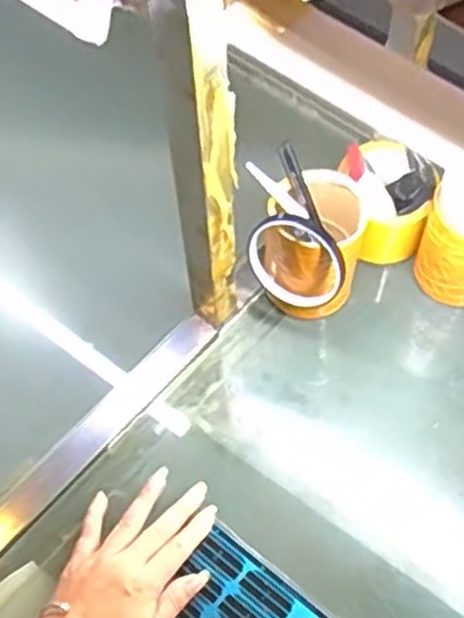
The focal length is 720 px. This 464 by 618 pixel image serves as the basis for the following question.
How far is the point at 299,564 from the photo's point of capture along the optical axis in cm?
55.0

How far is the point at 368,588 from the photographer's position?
21.05 inches

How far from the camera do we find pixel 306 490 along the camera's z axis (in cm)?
59.7

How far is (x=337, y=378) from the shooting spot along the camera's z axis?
660mm

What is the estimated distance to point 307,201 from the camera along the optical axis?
64.6cm

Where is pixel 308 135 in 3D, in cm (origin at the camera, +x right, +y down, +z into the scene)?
(9.0, -18.8, 87.8)

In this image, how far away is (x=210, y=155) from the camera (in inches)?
20.66

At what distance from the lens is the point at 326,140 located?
88.3cm

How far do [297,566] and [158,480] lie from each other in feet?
0.436

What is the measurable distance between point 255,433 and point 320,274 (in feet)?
0.480

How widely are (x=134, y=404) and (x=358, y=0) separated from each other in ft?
1.137

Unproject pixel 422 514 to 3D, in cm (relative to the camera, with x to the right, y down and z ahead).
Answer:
(16.0, 17.0, 57.4)

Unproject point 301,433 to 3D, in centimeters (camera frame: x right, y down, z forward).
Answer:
(6.2, 11.0, 62.7)

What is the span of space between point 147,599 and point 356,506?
0.193 metres

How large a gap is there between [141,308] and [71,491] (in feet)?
1.273

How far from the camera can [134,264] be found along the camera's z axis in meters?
0.942

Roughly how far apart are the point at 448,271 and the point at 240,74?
1.044 ft

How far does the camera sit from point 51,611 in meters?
0.492
